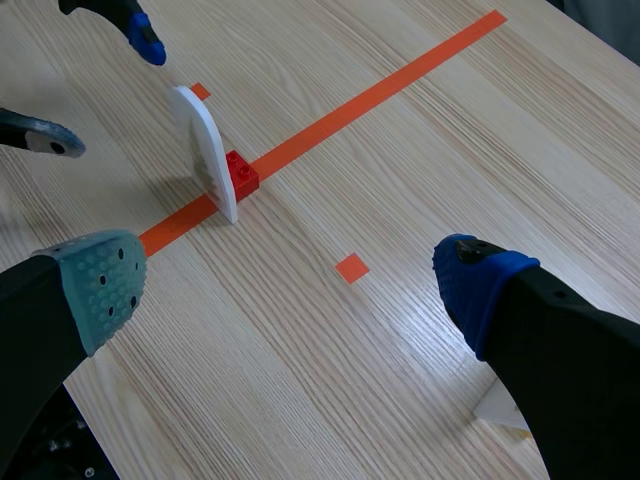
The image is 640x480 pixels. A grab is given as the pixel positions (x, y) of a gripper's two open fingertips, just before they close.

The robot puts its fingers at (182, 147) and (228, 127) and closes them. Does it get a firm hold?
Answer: Yes

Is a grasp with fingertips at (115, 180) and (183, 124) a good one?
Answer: No

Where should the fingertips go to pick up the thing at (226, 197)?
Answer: [[181, 148], [224, 123]]

